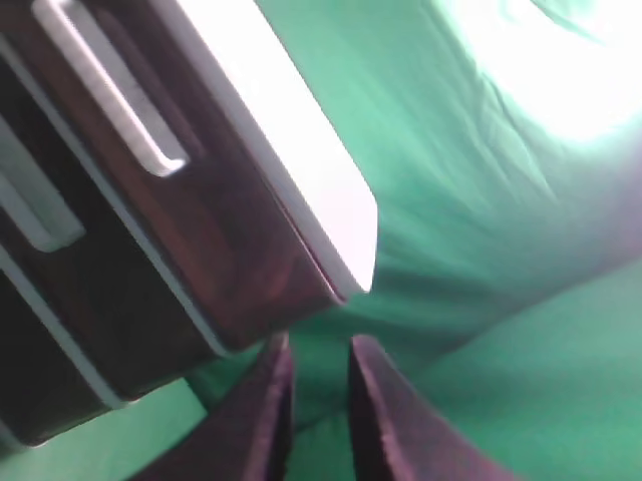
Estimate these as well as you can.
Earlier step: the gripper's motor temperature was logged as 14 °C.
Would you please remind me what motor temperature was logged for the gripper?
14 °C
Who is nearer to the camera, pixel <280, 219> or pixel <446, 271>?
Pixel <280, 219>
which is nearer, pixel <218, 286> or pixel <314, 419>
Pixel <218, 286>
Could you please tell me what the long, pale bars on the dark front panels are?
They look like drawer handles.
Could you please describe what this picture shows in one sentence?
A dark unit with light handles and a pale top stands at an angle against rumpled green fabric, with the dark gripper fingers blurred at the bottom edge.
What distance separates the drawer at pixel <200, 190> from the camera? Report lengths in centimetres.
Approx. 28.8 cm
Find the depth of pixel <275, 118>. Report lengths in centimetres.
Approx. 31.9 cm
